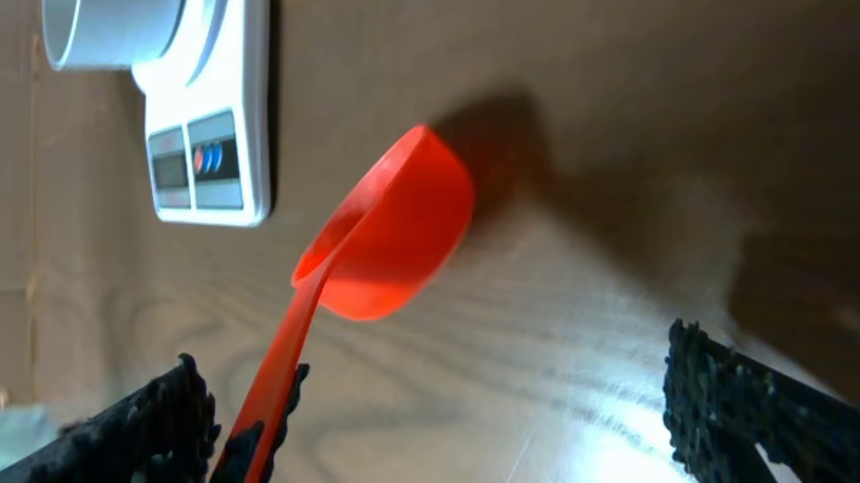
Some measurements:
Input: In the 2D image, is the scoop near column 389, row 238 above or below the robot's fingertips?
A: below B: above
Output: B
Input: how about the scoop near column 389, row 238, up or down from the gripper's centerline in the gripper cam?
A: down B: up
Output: B
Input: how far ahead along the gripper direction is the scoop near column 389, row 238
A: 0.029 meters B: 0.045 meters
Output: B
